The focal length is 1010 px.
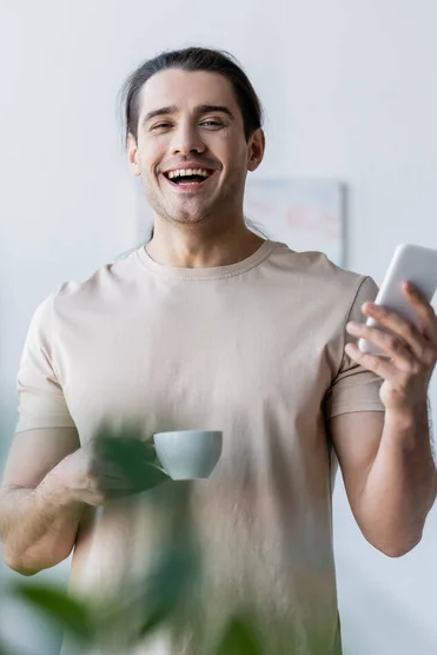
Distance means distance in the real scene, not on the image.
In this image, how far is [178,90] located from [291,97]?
61.7 inches

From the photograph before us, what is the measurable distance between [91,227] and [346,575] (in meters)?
2.94

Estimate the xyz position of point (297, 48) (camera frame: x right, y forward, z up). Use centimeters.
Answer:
(25, 318, 88)

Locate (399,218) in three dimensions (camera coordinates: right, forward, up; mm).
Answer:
(574, 3183, 345)

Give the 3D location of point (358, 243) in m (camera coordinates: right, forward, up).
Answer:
(0.44, 3.17, 0.27)

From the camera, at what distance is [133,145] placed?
1.78 metres

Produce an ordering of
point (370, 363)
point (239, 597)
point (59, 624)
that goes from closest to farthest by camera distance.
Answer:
point (59, 624) → point (239, 597) → point (370, 363)

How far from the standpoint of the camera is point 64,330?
5.13 ft

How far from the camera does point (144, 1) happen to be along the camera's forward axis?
3205 millimetres

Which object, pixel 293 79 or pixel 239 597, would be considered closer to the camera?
pixel 239 597

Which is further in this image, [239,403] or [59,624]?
[239,403]

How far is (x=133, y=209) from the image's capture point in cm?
316

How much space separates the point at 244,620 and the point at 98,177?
2979 mm

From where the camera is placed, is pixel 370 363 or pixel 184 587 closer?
pixel 184 587

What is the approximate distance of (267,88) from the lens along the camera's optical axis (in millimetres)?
3166

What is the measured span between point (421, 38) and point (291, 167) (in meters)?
0.59

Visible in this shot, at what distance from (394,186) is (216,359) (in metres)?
1.83

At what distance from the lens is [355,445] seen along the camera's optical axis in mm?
1475

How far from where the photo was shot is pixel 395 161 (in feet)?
10.4

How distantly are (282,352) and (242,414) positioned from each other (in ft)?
0.39

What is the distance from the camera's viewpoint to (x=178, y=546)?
28 cm

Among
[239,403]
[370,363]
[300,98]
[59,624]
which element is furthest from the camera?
[300,98]

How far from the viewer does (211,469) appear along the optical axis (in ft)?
3.86
